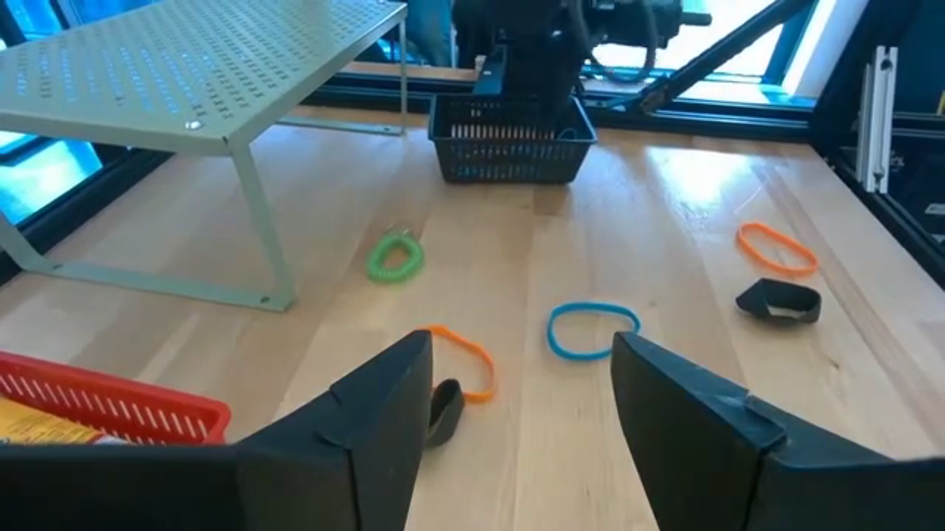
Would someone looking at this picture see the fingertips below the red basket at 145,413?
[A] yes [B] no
[B] no
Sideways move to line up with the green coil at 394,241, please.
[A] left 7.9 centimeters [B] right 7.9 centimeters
[A] left 7.9 centimeters
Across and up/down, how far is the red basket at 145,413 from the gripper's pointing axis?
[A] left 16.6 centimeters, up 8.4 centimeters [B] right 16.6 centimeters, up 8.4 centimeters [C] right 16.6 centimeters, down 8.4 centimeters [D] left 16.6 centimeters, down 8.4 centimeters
[D] left 16.6 centimeters, down 8.4 centimeters
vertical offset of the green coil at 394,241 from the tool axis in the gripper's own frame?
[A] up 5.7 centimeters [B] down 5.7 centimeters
[B] down 5.7 centimeters
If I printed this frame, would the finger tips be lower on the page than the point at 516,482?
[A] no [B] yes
[A] no
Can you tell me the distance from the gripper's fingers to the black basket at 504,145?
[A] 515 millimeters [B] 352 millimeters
[B] 352 millimeters
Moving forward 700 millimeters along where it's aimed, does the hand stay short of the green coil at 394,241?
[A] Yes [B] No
[B] No
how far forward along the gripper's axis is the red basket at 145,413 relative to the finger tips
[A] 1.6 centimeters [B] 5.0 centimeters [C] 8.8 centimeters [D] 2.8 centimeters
[C] 8.8 centimeters
